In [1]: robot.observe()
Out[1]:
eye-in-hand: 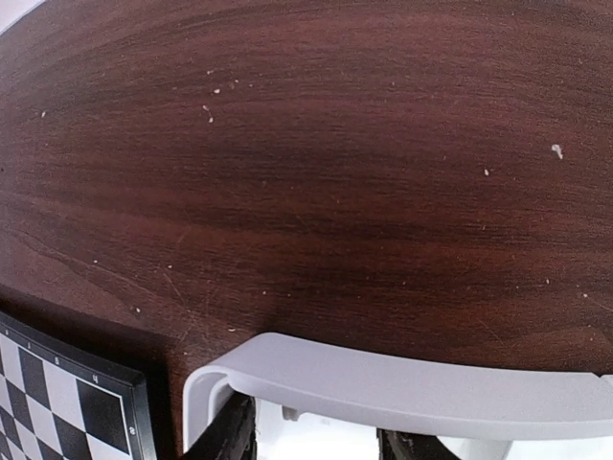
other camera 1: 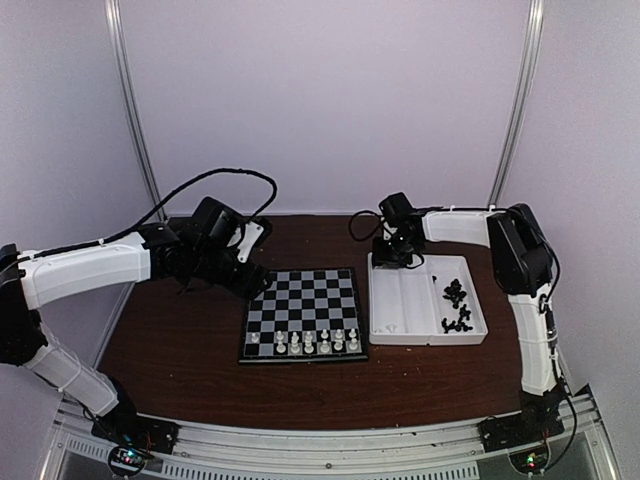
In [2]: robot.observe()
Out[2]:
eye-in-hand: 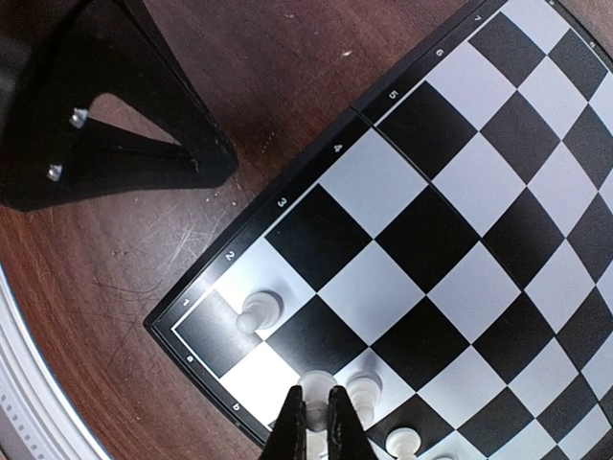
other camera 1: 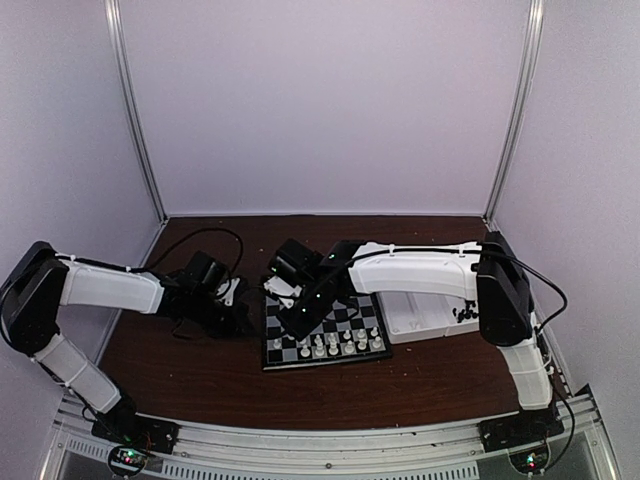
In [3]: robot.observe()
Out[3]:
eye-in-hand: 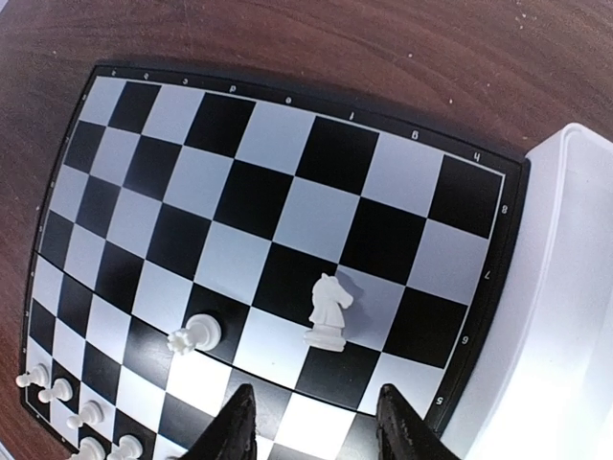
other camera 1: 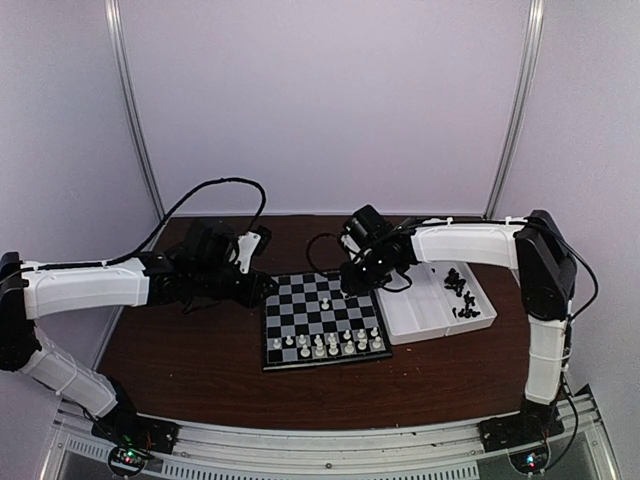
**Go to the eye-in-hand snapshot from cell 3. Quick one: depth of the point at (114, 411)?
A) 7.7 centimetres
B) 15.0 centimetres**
B

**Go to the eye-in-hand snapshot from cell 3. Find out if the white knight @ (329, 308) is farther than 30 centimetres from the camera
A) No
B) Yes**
A

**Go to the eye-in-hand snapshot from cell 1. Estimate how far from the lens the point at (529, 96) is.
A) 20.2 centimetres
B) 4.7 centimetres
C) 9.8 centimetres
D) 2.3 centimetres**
C

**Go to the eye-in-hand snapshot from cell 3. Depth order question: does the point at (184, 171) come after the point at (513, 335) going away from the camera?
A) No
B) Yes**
B

